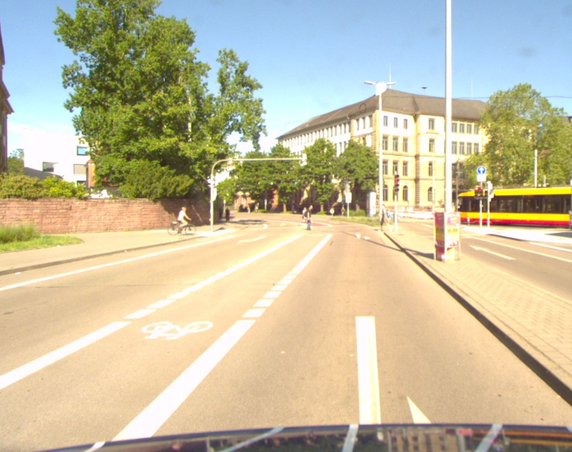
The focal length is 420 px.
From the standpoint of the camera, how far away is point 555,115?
55.9 meters

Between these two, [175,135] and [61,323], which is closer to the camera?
[61,323]

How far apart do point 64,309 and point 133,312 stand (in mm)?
1486

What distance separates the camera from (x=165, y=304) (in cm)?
832

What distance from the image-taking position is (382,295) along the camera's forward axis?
7.91 meters

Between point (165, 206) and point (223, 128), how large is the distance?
8.16m

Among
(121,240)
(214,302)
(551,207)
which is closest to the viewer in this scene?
(214,302)

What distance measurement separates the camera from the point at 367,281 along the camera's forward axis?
9530 millimetres

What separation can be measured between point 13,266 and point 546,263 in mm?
15992

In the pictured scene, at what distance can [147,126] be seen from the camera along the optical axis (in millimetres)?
35466

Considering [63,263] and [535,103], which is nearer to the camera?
[63,263]

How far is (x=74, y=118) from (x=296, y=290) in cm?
3430

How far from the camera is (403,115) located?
76.1 meters

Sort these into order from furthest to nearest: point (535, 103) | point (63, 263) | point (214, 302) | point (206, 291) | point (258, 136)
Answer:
point (535, 103) → point (258, 136) → point (63, 263) → point (206, 291) → point (214, 302)

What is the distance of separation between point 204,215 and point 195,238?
47.7 feet

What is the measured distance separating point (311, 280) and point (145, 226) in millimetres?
24963

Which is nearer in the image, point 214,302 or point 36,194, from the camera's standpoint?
point 214,302

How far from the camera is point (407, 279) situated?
372 inches

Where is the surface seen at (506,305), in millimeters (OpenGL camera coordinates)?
(3397, -1223, -6042)

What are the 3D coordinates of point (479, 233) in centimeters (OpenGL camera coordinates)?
(1272, -50, -2592)

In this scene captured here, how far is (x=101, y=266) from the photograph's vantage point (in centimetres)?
1500

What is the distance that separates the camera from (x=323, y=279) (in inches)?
403

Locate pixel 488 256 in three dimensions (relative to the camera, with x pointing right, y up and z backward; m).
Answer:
(6.80, -1.03, -13.22)
